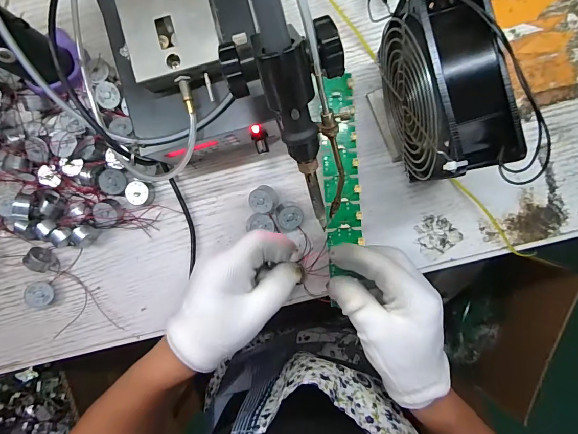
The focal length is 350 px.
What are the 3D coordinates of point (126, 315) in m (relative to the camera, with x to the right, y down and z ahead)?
(-0.160, 0.096, 0.349)

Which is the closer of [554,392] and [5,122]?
[5,122]

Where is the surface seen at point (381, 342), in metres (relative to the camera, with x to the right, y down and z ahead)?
(0.071, 0.096, 0.272)

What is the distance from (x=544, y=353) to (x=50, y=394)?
2.933ft

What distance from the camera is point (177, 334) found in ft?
0.874

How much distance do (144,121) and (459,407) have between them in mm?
345

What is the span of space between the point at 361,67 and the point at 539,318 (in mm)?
721

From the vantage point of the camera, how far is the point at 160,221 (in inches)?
13.49

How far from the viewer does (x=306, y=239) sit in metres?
0.337

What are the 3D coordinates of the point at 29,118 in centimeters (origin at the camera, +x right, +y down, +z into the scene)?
(-24.4, -9.2, 33.2)

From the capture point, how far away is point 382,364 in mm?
273

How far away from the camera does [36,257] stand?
33.4 cm

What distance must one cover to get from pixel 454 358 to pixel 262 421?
2.522 ft

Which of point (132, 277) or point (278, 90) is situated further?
point (132, 277)

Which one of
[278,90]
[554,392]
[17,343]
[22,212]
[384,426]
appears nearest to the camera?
[278,90]

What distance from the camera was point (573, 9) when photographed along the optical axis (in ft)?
1.028

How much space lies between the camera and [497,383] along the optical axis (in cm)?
81.6

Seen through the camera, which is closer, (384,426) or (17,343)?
(384,426)

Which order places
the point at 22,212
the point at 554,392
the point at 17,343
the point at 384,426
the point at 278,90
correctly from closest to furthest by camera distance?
the point at 278,90
the point at 384,426
the point at 22,212
the point at 17,343
the point at 554,392

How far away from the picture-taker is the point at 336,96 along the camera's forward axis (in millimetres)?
295

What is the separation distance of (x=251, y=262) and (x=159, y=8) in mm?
189

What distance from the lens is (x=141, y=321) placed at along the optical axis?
34.9 centimetres

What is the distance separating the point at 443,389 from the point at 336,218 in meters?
0.155
